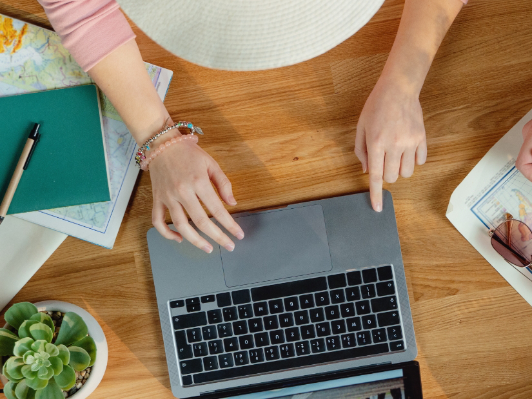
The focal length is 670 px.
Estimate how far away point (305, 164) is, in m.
0.894
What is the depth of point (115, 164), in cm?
88.9
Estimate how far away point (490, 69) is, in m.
0.895
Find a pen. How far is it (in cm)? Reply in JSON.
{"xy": [17, 175], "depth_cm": 86.2}
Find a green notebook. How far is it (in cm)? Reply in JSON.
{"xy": [2, 140], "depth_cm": 87.7}
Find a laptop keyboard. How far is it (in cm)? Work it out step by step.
Pixel: (287, 325)
Opposite edges: (176, 345), (396, 307)
Apparent span = sqrt((396 - 176)^2 + (345 - 307)^2) = 223 px
True span ≈ 29.1 cm
Distance = focal length * true span / apparent span = 670 * 29.1 / 223 = 87.4 cm
